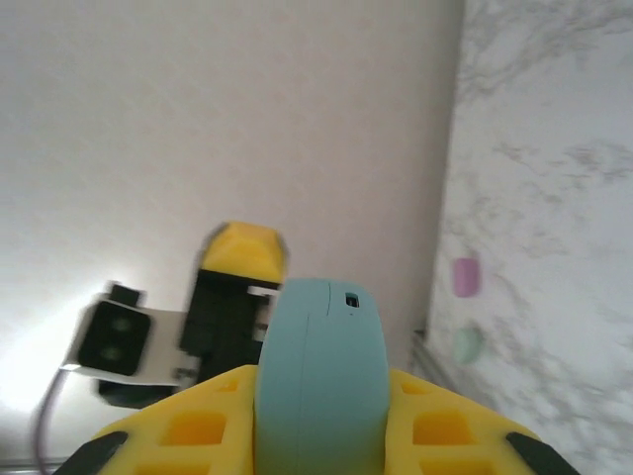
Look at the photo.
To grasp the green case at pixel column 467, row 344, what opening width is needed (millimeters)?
Looks like 44mm.
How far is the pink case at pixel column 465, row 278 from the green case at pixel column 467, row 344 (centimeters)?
The distance is about 9.5cm.
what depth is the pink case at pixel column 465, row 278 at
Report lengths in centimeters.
The pink case at pixel column 465, row 278 sits about 56.7cm away.
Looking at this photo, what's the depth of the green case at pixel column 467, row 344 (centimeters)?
The depth is 55.8cm.
